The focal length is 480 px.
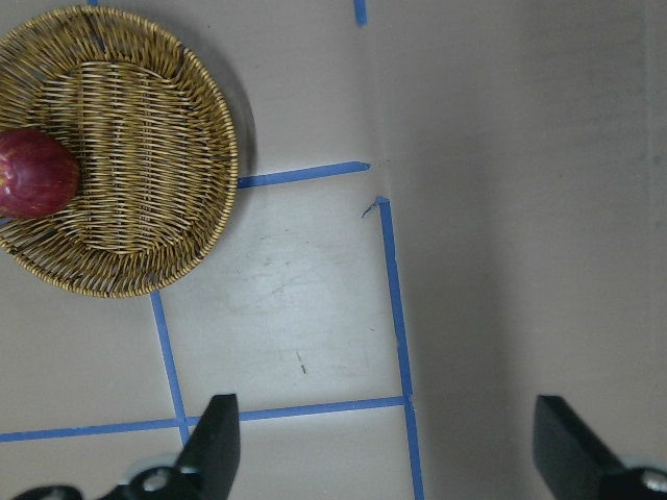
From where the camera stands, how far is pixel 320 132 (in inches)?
17.47

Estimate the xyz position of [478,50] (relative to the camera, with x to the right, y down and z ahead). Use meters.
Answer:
(0.123, -0.174, 0.422)

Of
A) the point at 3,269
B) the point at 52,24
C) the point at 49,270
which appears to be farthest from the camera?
the point at 3,269

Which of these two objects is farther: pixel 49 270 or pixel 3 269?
pixel 3 269

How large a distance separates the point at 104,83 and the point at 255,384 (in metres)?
0.321

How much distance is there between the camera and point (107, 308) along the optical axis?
0.486m

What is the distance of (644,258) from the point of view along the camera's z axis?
1.453 ft

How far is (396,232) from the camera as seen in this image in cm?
45.6

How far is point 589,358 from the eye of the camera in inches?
18.27

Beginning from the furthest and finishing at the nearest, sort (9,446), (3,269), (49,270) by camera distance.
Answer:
(9,446), (3,269), (49,270)

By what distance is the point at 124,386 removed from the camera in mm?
500

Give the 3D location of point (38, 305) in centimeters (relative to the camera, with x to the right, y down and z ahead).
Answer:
(-30.6, 5.8, 49.0)

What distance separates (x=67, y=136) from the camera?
1.477 feet

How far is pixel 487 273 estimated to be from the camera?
17.99 inches

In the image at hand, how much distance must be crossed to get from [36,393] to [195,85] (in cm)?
36.3

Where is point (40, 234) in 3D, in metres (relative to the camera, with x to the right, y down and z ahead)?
(-0.283, -0.013, 0.457)

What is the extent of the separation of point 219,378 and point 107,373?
11.7cm

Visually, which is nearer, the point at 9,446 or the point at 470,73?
the point at 470,73

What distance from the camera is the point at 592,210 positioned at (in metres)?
0.439

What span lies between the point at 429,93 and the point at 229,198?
7.91 inches

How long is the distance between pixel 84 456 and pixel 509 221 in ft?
1.653

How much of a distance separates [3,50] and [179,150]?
167 millimetres
